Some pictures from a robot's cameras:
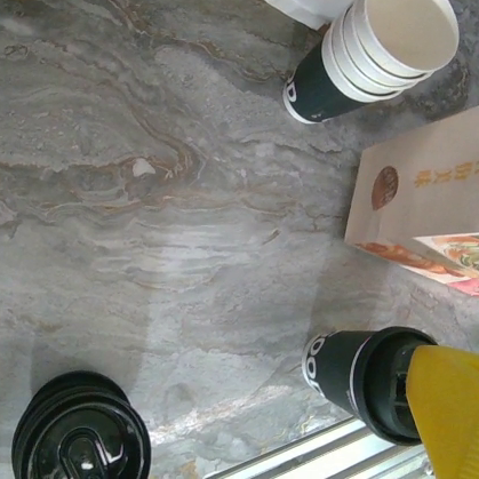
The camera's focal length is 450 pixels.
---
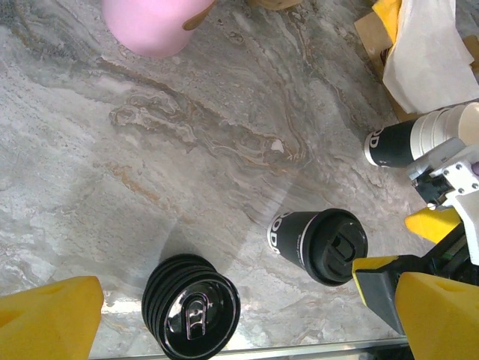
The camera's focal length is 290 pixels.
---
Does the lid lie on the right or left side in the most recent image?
right

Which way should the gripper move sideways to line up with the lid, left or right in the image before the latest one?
left

